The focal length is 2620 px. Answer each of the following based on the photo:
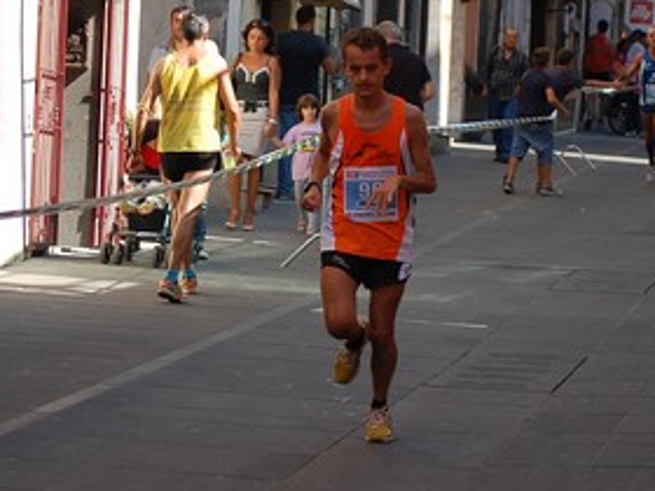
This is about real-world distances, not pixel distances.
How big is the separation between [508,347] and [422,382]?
5.75 ft

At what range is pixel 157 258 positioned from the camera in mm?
19102

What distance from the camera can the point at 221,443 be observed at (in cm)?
1069

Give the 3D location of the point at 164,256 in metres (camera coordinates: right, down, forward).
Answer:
(-1.19, 0.08, 19.12)

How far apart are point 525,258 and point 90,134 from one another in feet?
12.7

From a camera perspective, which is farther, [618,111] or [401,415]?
[618,111]

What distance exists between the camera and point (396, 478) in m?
9.99

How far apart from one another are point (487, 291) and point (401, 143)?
22.7 ft

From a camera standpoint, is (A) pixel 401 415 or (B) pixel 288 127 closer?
(A) pixel 401 415

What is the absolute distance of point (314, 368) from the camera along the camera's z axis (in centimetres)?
1333

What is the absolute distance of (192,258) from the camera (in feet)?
59.7

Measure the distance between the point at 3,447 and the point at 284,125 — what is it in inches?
574

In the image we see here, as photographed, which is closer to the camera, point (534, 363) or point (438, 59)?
point (534, 363)

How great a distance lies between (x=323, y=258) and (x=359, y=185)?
35 centimetres

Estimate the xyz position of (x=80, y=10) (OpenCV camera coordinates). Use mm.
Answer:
(-2065, -1970, 21875)

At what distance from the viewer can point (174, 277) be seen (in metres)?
16.3

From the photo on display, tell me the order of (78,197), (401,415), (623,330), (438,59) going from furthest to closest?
(438,59) → (78,197) → (623,330) → (401,415)

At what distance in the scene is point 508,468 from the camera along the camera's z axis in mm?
10272

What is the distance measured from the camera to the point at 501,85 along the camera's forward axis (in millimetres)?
35338

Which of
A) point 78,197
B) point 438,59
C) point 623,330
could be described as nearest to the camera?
point 623,330

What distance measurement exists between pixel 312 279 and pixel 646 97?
13556 mm

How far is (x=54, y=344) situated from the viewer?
45.7 ft

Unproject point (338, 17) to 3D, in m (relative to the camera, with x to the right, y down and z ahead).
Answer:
(0.14, -2.98, 34.25)
